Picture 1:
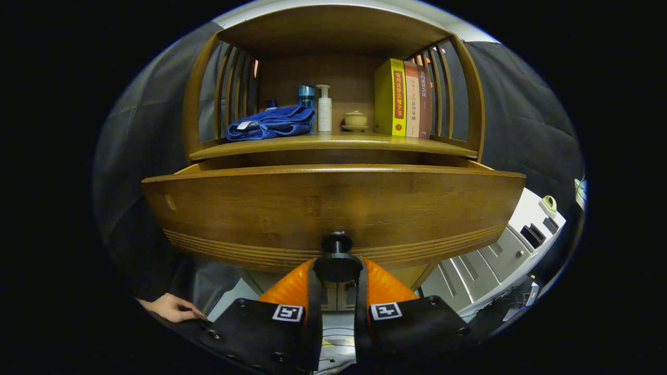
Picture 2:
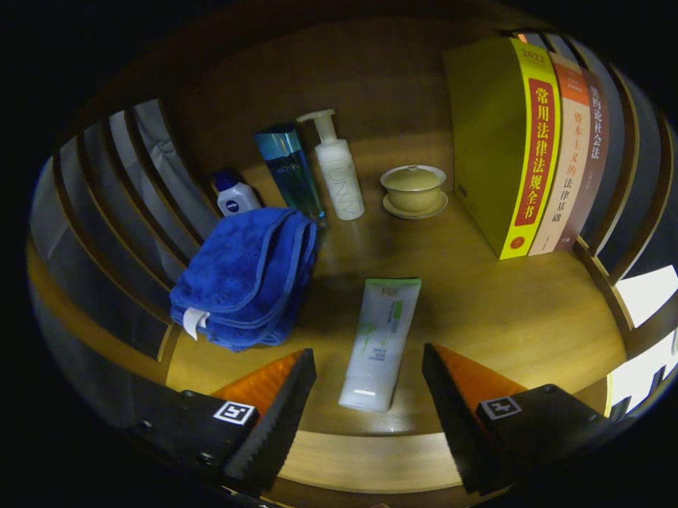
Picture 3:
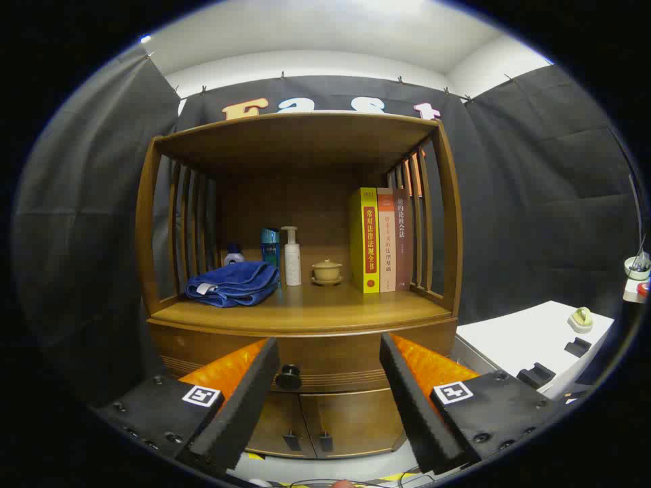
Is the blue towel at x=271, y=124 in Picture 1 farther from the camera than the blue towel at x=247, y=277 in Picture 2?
yes
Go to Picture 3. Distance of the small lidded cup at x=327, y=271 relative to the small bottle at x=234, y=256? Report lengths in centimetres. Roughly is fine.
roughly 28 centimeters
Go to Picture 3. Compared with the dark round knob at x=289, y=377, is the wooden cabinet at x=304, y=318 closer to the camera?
no
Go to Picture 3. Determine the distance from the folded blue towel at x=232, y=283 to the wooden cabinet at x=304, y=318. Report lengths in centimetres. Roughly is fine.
roughly 18 centimeters
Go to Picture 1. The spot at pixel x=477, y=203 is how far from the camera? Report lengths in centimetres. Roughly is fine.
roughly 16 centimeters
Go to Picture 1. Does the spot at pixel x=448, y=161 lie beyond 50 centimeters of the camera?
no
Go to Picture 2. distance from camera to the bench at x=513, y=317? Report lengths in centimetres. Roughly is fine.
roughly 16 centimeters
